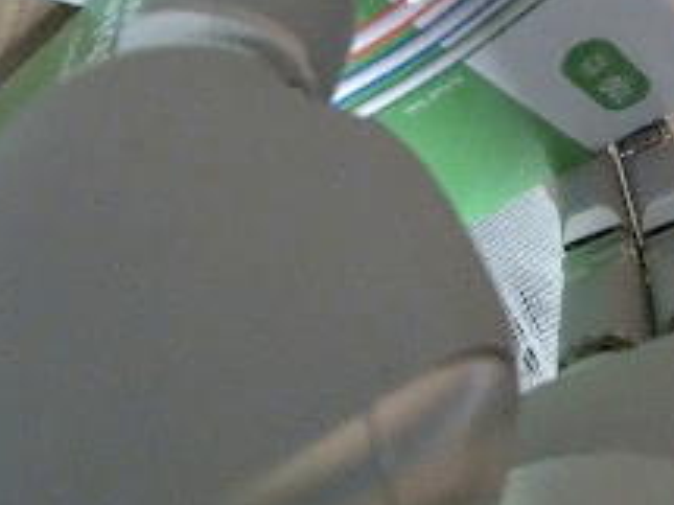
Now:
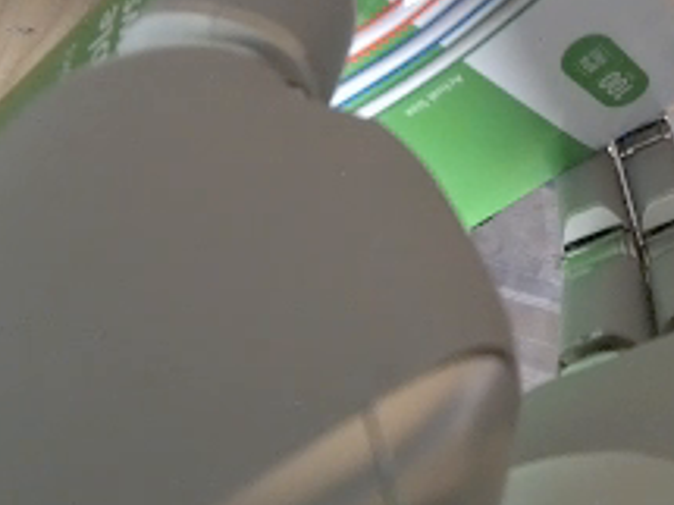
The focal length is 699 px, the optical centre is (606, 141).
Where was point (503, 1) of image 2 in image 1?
moved
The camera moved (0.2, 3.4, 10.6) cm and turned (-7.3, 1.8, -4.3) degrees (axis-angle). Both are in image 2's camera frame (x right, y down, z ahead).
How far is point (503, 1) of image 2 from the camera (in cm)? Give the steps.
In image 1: it moved, so can't triangulate
Depth by eye: about 12.0 cm
